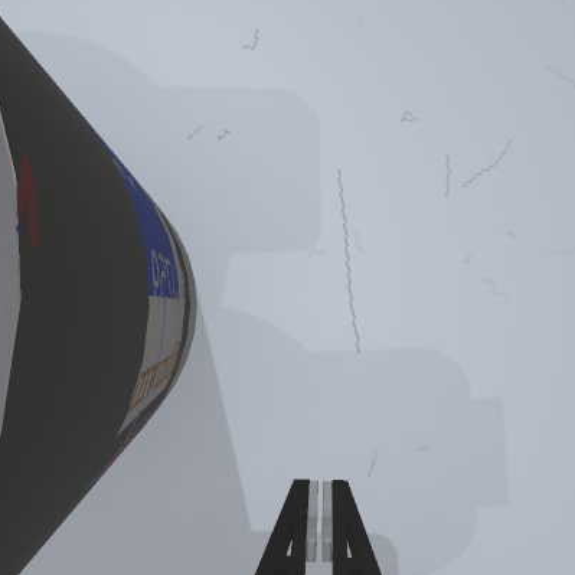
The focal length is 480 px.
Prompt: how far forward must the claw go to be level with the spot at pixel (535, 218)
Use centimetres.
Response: 3.8 centimetres.

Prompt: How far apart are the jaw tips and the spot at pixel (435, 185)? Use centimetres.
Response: 7.4 centimetres.

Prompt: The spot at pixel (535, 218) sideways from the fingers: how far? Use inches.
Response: Right 2.2 inches.

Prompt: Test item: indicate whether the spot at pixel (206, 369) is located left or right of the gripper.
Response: Left.

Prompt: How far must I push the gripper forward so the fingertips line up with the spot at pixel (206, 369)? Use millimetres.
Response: 15 millimetres.

